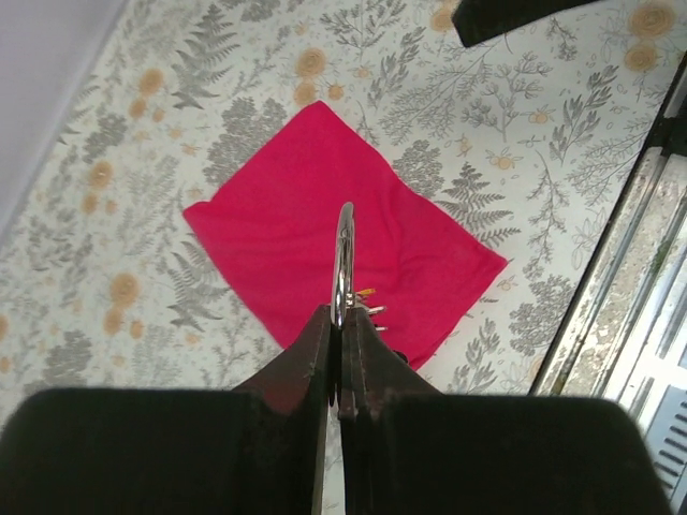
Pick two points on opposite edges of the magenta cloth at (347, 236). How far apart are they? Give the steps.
Physical span ≈ 21.2 cm
Edges: (267, 329), (398, 178)
Span in the image = sqrt((398 - 267)^2 + (329 - 178)^2) = 200 px
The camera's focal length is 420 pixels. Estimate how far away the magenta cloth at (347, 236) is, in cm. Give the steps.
Depth = focal length * physical span / span in the image = 420 * 21.2 / 200 = 44.5 cm
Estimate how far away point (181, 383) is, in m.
0.48
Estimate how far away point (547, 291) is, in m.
0.39
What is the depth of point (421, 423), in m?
0.03
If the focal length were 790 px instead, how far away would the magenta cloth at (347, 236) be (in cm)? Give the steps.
Depth = focal length * physical span / span in the image = 790 * 21.2 / 200 = 83.7 cm
